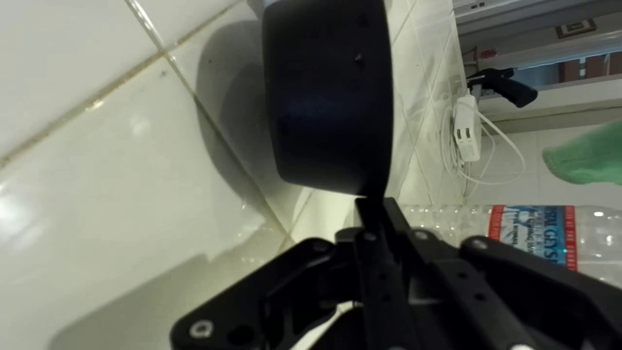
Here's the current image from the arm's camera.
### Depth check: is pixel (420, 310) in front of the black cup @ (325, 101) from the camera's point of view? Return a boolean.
True

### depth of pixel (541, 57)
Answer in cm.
279.1 centimetres.

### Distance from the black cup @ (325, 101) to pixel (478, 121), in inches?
About 22.8 inches apart.

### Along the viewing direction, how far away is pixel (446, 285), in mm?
94 millimetres.

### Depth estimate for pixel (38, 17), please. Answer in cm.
About 10.8 centimetres from the camera.

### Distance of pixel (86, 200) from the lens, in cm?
The depth is 11.7 centimetres.

